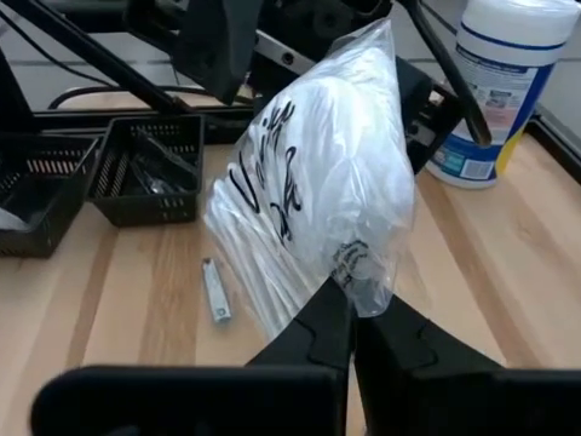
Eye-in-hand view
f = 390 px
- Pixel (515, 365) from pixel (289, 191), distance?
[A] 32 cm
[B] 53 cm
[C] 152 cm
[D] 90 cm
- [A] 32 cm
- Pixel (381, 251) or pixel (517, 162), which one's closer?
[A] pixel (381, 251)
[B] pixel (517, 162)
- [A] pixel (381, 251)
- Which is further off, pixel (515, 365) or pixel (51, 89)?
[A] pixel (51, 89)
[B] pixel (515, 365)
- [A] pixel (51, 89)
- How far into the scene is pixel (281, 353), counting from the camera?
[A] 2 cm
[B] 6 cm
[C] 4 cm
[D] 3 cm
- [B] 6 cm
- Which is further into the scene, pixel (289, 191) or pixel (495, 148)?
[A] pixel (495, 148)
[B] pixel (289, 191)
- [A] pixel (495, 148)
